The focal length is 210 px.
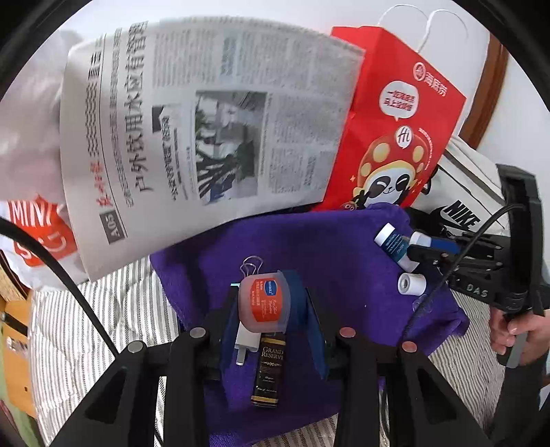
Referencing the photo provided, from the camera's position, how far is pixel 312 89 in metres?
0.158

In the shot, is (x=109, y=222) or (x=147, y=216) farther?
(x=147, y=216)

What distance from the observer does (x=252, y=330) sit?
0.351ft

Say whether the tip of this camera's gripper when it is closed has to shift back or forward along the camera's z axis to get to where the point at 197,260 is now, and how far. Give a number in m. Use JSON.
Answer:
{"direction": "forward", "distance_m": 0.078}

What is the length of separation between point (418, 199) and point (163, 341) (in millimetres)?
467

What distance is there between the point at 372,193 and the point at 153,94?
292 mm

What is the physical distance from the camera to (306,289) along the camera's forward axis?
0.111m

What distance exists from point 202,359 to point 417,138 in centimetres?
33.8

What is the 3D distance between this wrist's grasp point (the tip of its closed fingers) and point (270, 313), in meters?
0.029

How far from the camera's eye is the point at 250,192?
0.206m

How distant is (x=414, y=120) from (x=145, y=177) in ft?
1.031

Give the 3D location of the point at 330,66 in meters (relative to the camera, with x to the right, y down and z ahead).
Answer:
(0.055, -0.160, 0.143)

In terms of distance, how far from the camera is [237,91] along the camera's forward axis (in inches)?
5.58

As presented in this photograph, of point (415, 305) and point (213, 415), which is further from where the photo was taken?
point (415, 305)

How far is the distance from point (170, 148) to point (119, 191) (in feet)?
0.188

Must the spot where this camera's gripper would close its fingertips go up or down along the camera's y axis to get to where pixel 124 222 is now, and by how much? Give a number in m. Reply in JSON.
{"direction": "up", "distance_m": 0.045}

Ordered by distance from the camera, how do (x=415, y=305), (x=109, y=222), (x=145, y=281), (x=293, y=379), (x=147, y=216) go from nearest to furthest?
(x=109, y=222) → (x=147, y=216) → (x=293, y=379) → (x=145, y=281) → (x=415, y=305)

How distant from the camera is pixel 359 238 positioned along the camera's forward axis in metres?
0.284

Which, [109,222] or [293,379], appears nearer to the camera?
[109,222]

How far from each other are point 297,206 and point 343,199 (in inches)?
3.00

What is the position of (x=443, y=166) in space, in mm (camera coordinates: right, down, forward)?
(320, -132, 278)

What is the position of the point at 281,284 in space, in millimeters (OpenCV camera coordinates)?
(5, 24, 109)

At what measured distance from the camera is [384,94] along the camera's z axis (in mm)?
168

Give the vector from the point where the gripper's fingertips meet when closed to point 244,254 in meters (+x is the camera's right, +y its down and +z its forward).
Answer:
(-0.029, -0.017, 0.102)

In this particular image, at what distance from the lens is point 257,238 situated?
238 millimetres

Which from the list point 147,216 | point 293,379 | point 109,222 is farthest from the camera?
point 293,379

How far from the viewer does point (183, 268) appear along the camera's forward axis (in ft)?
0.600
